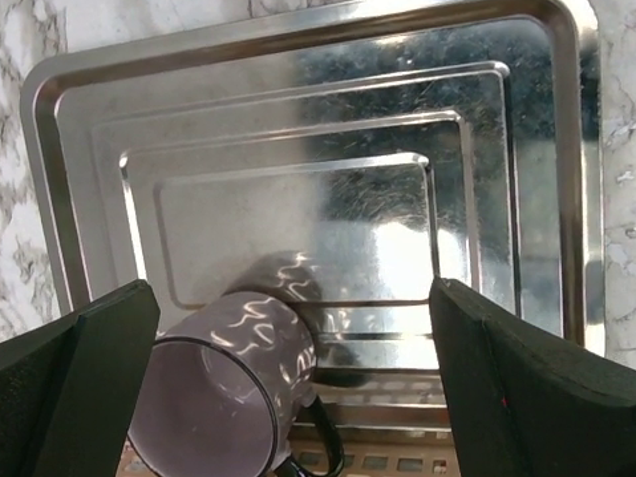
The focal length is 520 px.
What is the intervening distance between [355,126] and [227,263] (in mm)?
120

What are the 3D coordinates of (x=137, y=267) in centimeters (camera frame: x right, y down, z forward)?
(-12.4, 2.0, 35.6)

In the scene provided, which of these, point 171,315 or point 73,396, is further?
point 171,315

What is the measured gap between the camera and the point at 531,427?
0.082m

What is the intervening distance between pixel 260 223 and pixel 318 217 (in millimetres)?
37

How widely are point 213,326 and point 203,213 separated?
3.64 inches

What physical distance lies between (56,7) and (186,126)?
11.9cm

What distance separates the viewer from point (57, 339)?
0.097m

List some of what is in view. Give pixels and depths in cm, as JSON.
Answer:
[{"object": "steel tray", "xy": [286, 206], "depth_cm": 31.9}]

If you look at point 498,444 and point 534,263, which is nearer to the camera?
point 498,444

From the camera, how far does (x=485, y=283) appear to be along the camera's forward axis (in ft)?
0.974

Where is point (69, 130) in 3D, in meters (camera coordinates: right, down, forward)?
(-0.168, -0.073, 0.347)

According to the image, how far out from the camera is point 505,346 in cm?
9.4

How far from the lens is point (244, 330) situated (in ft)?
0.896

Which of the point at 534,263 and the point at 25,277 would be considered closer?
the point at 534,263

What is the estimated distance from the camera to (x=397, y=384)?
32.4 cm

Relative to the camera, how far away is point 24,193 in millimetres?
370

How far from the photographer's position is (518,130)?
27.5 centimetres
